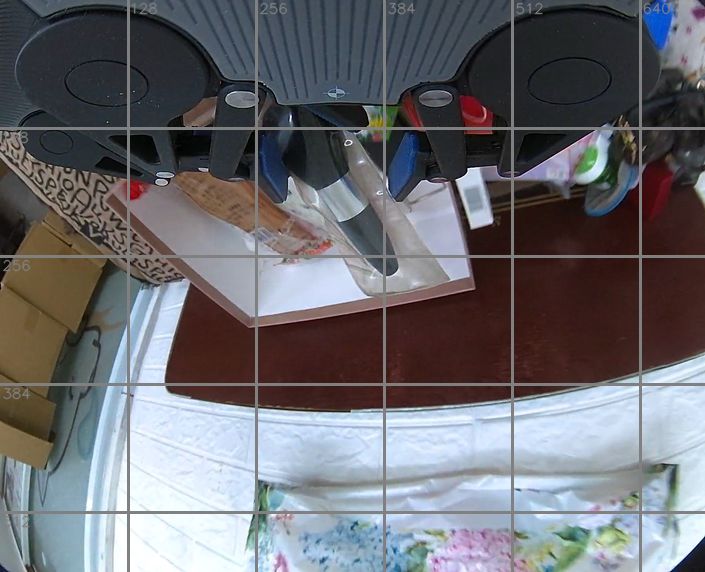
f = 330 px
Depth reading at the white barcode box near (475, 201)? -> Along the camera's viewing axis, the white barcode box near (475, 201) is 23.2 cm out.
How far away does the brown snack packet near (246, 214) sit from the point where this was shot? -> The estimated depth of the brown snack packet near (246, 214) from the camera is 36.7 cm.
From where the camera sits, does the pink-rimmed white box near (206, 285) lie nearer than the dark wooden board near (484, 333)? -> nope
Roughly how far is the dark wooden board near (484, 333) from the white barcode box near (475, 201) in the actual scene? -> The 3D distance between the dark wooden board near (484, 333) and the white barcode box near (475, 201) comes to 14.2 cm.
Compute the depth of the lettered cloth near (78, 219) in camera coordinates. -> The lettered cloth near (78, 219) has a depth from the camera of 46.7 cm.
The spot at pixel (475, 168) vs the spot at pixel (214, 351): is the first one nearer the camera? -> yep
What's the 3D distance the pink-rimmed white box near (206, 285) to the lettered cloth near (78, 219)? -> The distance separating the pink-rimmed white box near (206, 285) and the lettered cloth near (78, 219) is roughly 35.4 cm.
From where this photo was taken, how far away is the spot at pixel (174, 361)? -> The estimated depth of the spot at pixel (174, 361) from the camera is 50.3 cm.
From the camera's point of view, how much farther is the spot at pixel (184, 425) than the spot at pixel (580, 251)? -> The depth of the spot at pixel (184, 425) exceeds that of the spot at pixel (580, 251) by 19.1 cm.
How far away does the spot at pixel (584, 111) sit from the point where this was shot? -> The depth of the spot at pixel (584, 111) is 5.3 cm.
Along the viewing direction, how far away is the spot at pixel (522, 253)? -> Seen from the camera, the spot at pixel (522, 253) lies at a depth of 32.5 cm.
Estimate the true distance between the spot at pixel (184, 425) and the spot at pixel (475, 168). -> Between the spot at pixel (184, 425) and the spot at pixel (475, 168), the distance is 56.6 cm.
